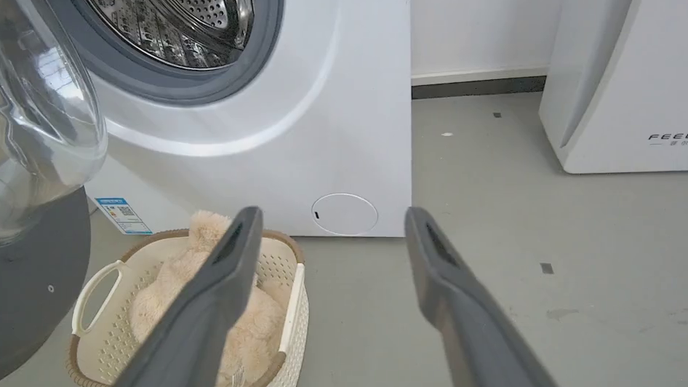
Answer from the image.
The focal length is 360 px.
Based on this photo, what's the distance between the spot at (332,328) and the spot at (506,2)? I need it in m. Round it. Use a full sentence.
distance from the spot at (332,328) to the spot at (506,2) is roughly 0.78 metres
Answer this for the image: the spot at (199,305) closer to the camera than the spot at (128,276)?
yes
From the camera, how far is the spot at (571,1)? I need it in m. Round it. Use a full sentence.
The camera sees the spot at (571,1) at a depth of 0.64 metres.
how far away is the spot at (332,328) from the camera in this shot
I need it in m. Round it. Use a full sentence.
The z-distance from the camera to the spot at (332,328) is 0.56 metres.
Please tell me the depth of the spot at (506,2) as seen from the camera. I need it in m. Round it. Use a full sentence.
From the viewpoint of this photo, the spot at (506,2) is 0.81 metres away.
